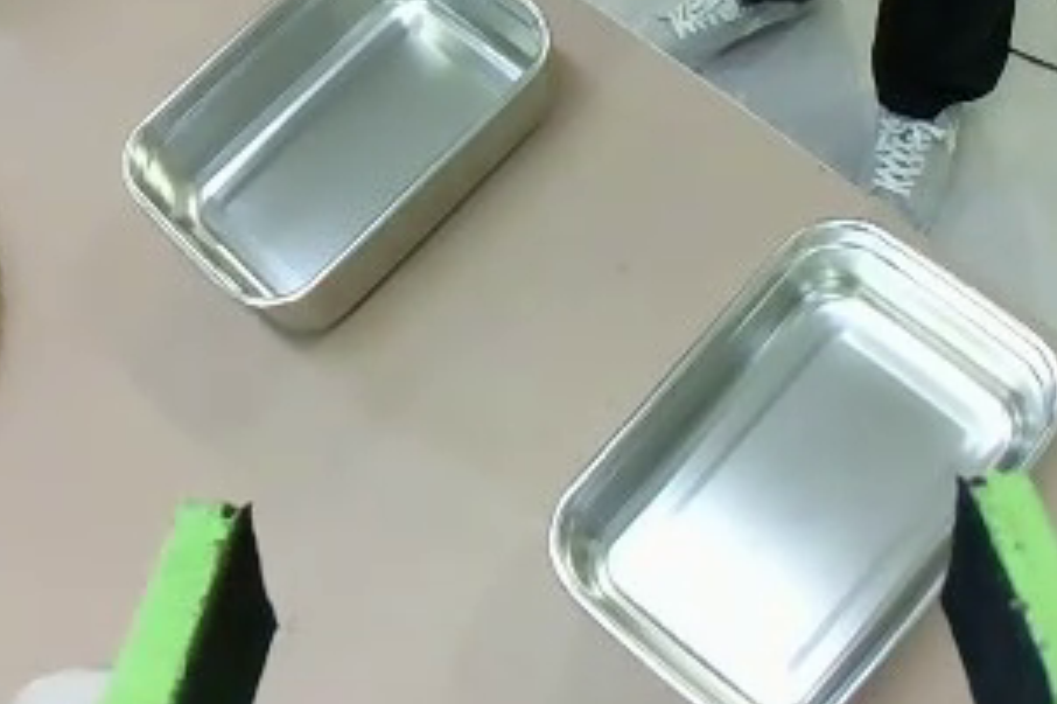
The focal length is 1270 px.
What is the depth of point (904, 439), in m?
0.502
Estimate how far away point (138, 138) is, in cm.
56.7
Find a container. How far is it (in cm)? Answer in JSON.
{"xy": [754, 534], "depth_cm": 49.5}
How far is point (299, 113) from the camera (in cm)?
62.3
